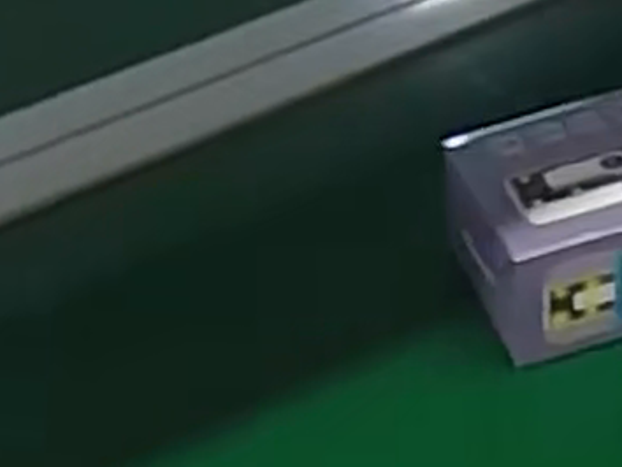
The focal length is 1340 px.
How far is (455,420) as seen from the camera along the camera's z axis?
56.0cm

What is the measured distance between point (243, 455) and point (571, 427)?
0.137m

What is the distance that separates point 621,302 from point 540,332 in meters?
0.036

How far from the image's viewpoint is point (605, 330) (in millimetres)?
549

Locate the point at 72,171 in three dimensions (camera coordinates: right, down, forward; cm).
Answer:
(-13.2, -3.5, 74.7)

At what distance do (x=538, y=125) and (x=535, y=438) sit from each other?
5.12 inches

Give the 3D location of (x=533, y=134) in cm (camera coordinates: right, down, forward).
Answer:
(9.3, -4.1, 55.9)

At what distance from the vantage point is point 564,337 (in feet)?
1.792

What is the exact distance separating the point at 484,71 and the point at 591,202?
1001 millimetres

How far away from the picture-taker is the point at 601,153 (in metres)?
0.550

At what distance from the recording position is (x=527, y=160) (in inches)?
21.64

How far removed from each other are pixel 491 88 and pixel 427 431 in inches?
39.40

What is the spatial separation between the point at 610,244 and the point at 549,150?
50 mm

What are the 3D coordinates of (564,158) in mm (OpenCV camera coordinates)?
(104, -31, 549)

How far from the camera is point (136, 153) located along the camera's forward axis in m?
0.757

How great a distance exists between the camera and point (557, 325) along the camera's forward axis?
1.776ft

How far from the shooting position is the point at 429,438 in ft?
1.819

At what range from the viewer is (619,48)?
1.576 m
